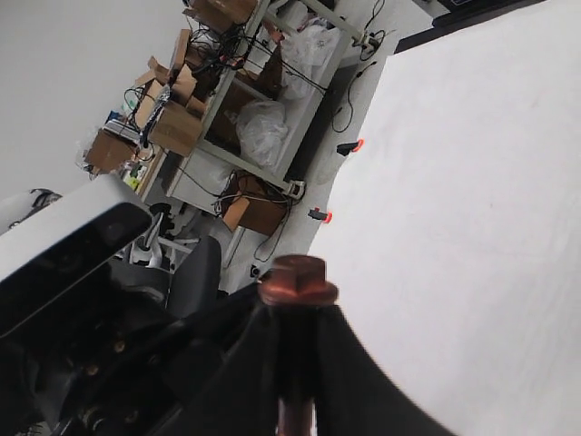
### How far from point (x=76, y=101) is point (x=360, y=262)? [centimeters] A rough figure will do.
314 centimeters

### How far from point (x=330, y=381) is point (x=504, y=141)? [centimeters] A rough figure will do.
44 centimeters

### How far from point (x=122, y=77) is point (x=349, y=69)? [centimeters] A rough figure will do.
172 centimeters

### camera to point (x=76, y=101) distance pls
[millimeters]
3153 millimeters

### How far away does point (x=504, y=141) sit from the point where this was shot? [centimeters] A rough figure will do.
46 centimeters

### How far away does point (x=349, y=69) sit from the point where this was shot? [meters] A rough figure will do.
2.39 meters

